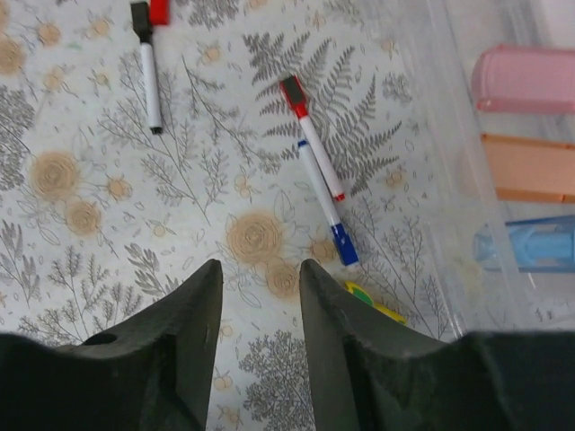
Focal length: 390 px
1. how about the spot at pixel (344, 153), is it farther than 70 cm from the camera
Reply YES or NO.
NO
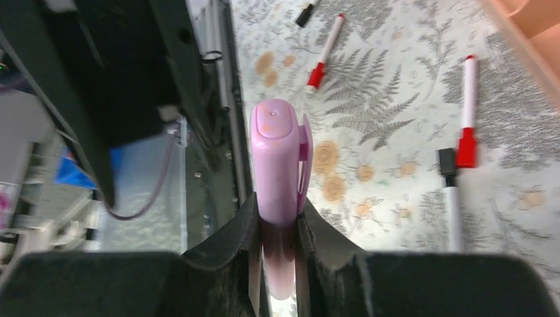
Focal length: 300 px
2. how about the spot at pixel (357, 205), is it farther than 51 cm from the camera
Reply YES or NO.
NO
